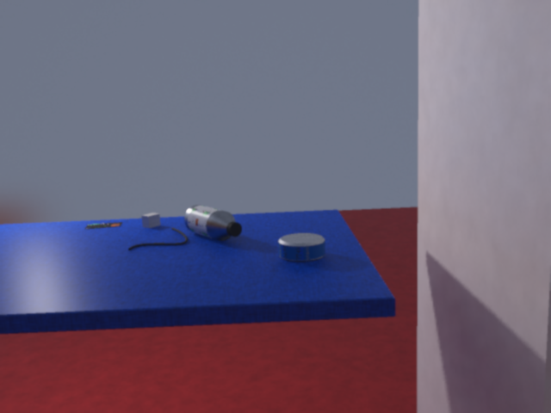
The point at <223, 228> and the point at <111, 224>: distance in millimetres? about 391 mm
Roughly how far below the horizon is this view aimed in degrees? about 10°
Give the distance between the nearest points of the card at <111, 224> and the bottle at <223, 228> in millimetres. about 217 mm
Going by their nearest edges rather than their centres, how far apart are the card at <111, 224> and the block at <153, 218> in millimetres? about 63 mm
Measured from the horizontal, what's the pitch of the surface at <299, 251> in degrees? about 90°
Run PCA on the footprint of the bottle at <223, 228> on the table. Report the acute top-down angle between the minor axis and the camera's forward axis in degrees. about 53°
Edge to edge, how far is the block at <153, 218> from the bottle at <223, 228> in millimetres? about 131 mm
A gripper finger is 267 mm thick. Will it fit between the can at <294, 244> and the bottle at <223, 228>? nope
